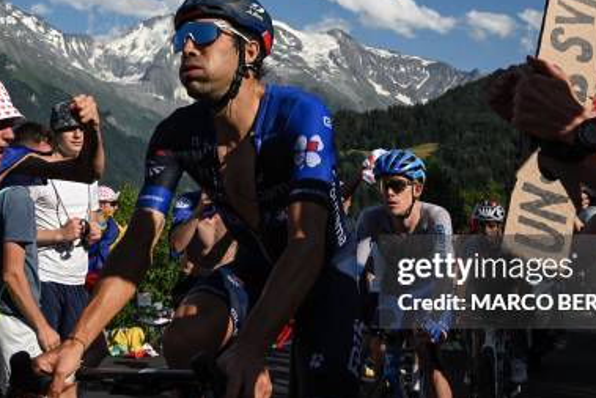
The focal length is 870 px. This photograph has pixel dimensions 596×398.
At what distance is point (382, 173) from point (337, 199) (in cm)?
290

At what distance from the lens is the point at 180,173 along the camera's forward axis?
3363mm

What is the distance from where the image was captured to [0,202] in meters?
5.78

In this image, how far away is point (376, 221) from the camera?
20.7 ft

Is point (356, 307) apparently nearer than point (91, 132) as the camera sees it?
Yes

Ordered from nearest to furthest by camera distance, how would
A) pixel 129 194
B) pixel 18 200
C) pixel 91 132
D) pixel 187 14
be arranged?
pixel 187 14, pixel 91 132, pixel 18 200, pixel 129 194

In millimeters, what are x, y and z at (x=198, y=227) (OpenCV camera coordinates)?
(-742, 211, 6527)

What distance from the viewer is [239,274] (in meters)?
3.59

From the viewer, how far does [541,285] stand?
7.71ft

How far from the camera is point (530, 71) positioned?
1484 millimetres

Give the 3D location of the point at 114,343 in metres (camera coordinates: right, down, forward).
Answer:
(-3.22, 2.52, 15.29)

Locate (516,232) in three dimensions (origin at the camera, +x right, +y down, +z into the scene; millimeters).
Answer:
(443, 67, 1775)

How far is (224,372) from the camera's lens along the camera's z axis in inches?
79.6

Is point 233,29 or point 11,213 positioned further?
point 11,213

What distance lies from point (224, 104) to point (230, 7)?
14.2 inches

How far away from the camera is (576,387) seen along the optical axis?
12.0 metres

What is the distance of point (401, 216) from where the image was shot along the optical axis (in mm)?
6155

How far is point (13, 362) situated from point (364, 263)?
418 cm

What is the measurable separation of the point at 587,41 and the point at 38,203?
5.60 m

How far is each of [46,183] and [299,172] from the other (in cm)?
368

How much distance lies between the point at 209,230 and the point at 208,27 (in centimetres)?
361

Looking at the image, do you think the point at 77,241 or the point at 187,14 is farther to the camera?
the point at 77,241

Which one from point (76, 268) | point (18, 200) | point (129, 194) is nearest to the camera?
point (18, 200)
